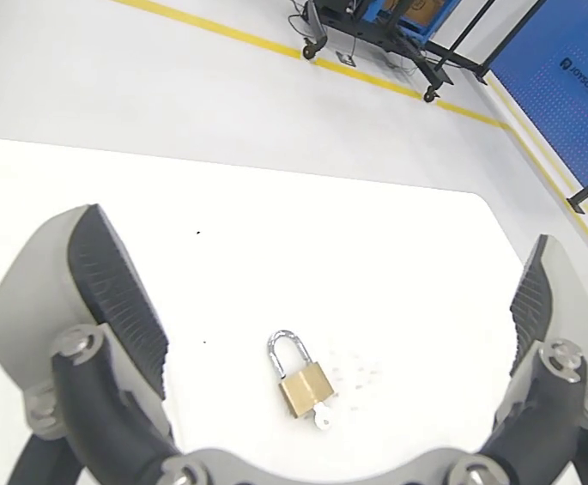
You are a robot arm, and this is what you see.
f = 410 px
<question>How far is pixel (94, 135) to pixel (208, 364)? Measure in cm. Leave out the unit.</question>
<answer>119.4</answer>
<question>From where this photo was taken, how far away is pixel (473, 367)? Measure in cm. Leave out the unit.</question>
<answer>50.0</answer>
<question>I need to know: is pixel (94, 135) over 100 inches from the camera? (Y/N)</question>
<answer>N</answer>
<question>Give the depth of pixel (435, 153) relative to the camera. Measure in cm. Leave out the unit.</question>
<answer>229.1</answer>
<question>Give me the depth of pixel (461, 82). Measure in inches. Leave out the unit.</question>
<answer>124.7</answer>
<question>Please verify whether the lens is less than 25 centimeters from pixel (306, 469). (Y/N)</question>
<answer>N</answer>
